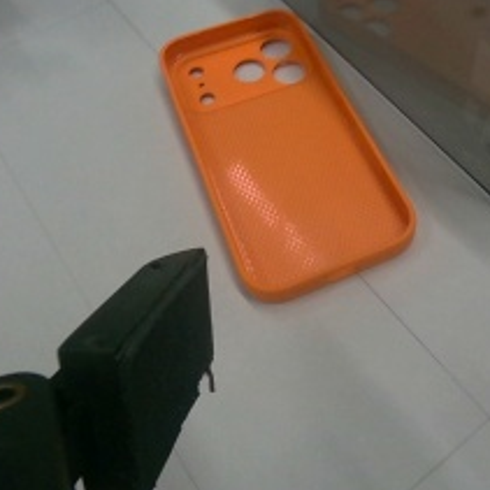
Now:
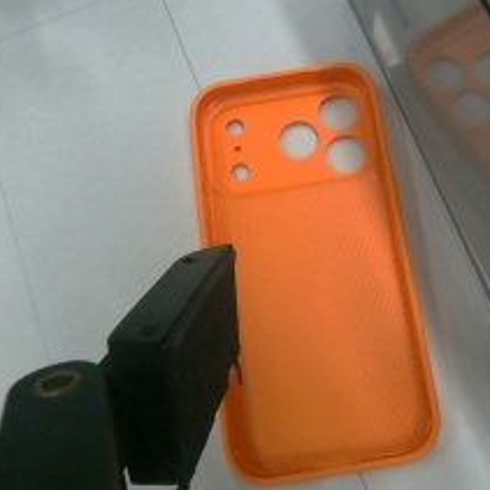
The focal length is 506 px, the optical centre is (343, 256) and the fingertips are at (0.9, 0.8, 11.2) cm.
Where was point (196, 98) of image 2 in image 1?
[162, 51]
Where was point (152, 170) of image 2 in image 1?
[132, 114]
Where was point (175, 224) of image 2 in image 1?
[159, 144]
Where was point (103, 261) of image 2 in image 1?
[101, 181]
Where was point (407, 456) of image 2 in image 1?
[394, 251]
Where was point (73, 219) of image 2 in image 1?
[69, 159]
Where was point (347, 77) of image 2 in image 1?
[278, 22]
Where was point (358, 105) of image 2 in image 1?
[291, 41]
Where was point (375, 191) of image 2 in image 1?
[319, 88]
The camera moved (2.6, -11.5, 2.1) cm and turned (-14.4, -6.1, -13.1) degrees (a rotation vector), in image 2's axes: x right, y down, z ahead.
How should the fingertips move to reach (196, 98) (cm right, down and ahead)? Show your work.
In image 1: (162, 51)
Lens distortion: small
Without the rotation = (162, 51) rotated by (14.4, 6.1, 13.1) degrees = (270, -144)
Disparity in y = -144 − 98 = -242 px
Pixels from centre = -144 − 256 = -400 px
Depth = (focal length × move down − pixels from centre × move ahead) ÷ disparity = (506 × (-11.5) − (-400) × 2.1) ÷ (-242) = (-5819 − (-840)) ÷ (-242) = -4979 ÷ (-242) = 20.6 cm
Right of the camera = (x − centre x) × depth ÷ focal length = (196 − 343) × 20.6 ÷ 506 = -6.0 cm
Down from the camera = (y − centre y) × depth ÷ focal length = (98 − 256) × 20.6 ÷ 506 = -6.4 cm
Offset = (right, down, depth) − fingertips = (-6.0, -6.4, 20.6) − (0.9, 0.8, 11.2) = (-6.9, -7.2, 9.4) cm
Between the fingers? no
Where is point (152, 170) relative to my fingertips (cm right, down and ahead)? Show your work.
In image 1: (132, 114)
Lens distortion: small
Without the rotation = (132, 114) rotated by (14.4, 6.1, 13.1) degrees = (227, -72)
Disparity in y = -72 − 170 = -242 px
Pixels from centre = -72 − 256 = -328 px
Depth = (focal length × move down − pixels from centre × move ahead) ÷ disparity = (506 × (-11.5) − (-328) × 2.1) ÷ (-242) = (-5819 − (-688.8)) ÷ (-242) = -5130.2 ÷ (-242) = 21.2 cm
Right of the camera = (x − centre x) × depth ÷ focal length = (152 − 343) × 21.2 ÷ 506 = -8.0 cm
Down from the camera = (y − centre y) × depth ÷ focal length = (170 − 256) × 21.2 ÷ 506 = -3.6 cm
Offset = (right, down, depth) − fingertips = (-8.0, -3.6, 21.2) − (0.9, 0.8, 11.2) = (-8.9, -4.4, 10.0) cm
Between the fingers? no
